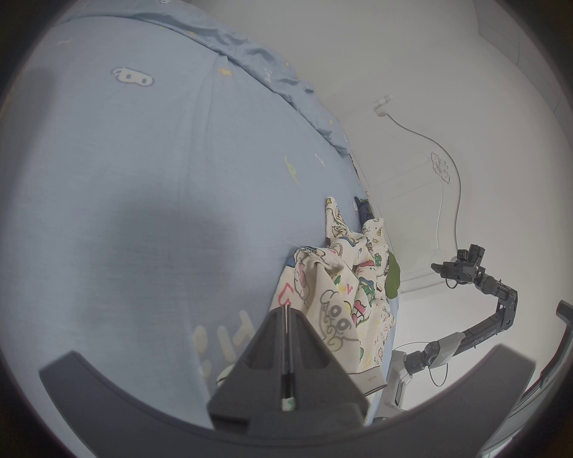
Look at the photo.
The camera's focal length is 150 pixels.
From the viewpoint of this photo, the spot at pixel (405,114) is seventy-nine centimetres away.
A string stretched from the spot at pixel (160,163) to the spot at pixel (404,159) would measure one hundred twenty-three centimetres.
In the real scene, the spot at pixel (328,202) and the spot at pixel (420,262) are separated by ninety-two centimetres, point to point.
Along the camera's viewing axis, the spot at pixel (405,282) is eighty-one centimetres out.
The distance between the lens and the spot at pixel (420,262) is seventy-six centimetres.
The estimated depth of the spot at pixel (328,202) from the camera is twenty-nine centimetres.
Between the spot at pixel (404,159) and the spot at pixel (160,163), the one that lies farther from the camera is the spot at pixel (404,159).
